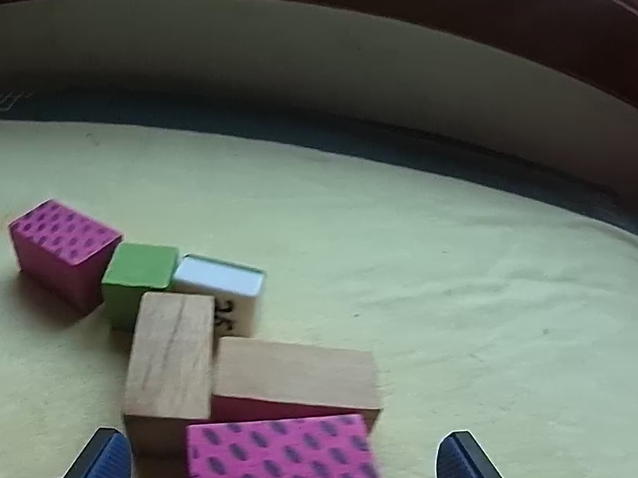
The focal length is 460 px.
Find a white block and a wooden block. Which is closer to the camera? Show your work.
White block: pixel (236, 286), depth: about 19.4 cm
Wooden block: pixel (173, 337), depth: about 16.7 cm
Compare the depths: 16.7 < 19.4
Closer: wooden block
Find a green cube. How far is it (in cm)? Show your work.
Pixel: (136, 270)
Edge pixels: (119, 328), (149, 245)
Size in pixels = sqrt((149 - 119)^2 + (328 - 245)^2) = 88 px
Physical size: about 4.0 cm
Depth = focal length * physical size / size in pixels = 460 * 4.0 / 88 = 20.9 cm
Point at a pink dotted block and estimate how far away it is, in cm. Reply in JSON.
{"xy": [299, 470], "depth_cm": 13.6}
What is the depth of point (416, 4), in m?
0.358
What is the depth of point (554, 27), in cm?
34.8
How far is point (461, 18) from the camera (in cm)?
36.2
